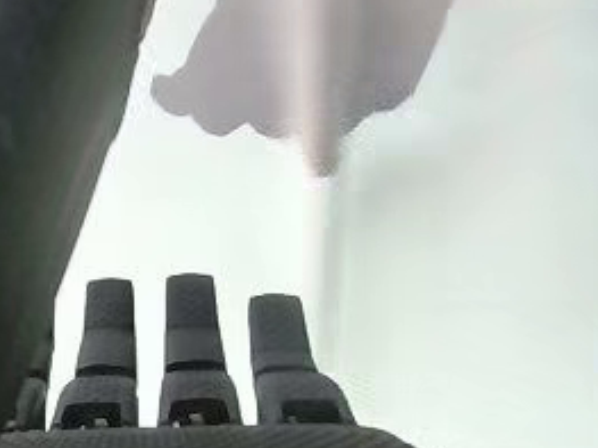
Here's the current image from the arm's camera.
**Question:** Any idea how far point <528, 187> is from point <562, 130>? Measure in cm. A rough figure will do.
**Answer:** 3 cm.

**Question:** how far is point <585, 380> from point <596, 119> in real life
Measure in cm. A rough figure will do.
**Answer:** 10 cm.

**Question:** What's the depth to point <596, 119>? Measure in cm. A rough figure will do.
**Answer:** 31 cm.

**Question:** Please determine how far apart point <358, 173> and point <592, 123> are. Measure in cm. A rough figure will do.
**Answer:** 9 cm.

